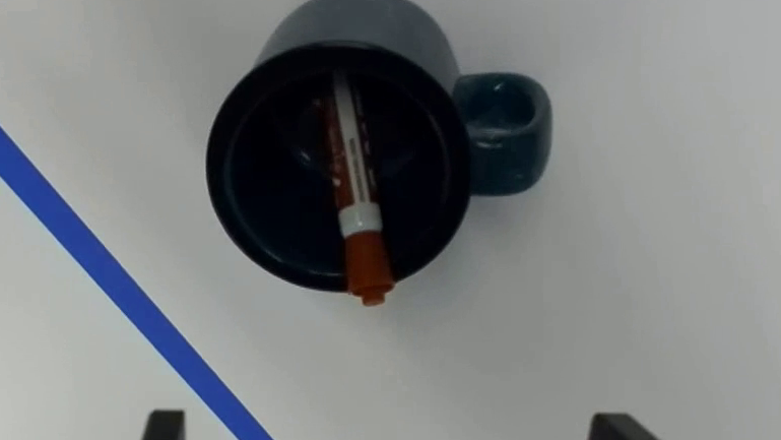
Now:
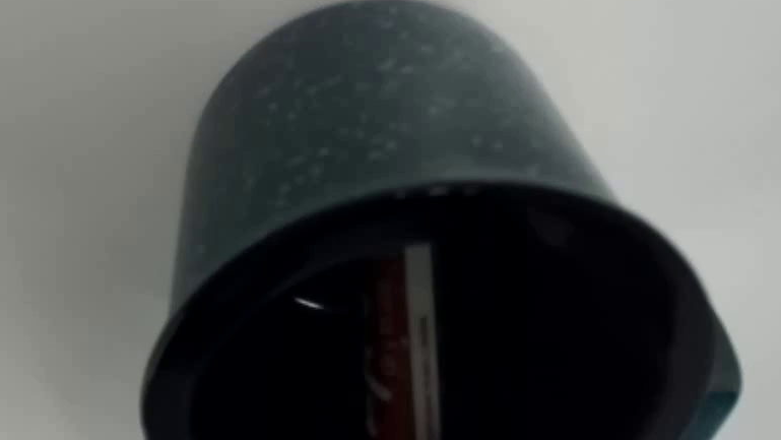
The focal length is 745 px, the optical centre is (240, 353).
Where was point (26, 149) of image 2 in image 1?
[176, 126]
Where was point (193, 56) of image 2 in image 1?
[241, 51]
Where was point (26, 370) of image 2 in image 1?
[207, 267]
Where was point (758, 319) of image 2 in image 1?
[668, 120]
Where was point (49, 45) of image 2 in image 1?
[174, 67]
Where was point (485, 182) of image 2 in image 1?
[297, 46]
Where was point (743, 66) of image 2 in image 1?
out of view
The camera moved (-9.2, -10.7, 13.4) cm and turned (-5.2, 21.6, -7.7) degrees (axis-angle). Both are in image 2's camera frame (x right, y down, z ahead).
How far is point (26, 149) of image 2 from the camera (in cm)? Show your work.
Match in image 1: (176, 126)
Lens distortion: small
Without the rotation = (176, 126) rotated by (5.2, -21.6, 7.7) degrees = (-96, -8)
Shift in y = -8 - 149 = -157 px
Pixels from centre = -8 - 353 = -361 px
Depth = (focal length * move down - pixels from centre * move ahead) / shift = (745 * (-10.7) - (-361) * 13.4) / (-157) = (-7971.5 - (-4837.4)) / (-157) = -3134.1 / (-157) = 20.0 cm
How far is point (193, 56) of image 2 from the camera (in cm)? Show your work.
Match in image 1: (241, 51)
Lens distortion: small
Without the rotation = (241, 51) rotated by (5.2, -21.6, 7.7) degrees = (-8, -71)
Shift in x = -8 - 193 = -201 px
Pixels from centre = -8 - 240 = -248 px
Depth = (focal length * move right - pixels from centre * move ahead) / shift = (745 * (-9.2) - (-248) * 13.4) / (-201) = (-6854 - (-3323.2)) / (-201) = -3530.8 / (-201) = 17.6 cm
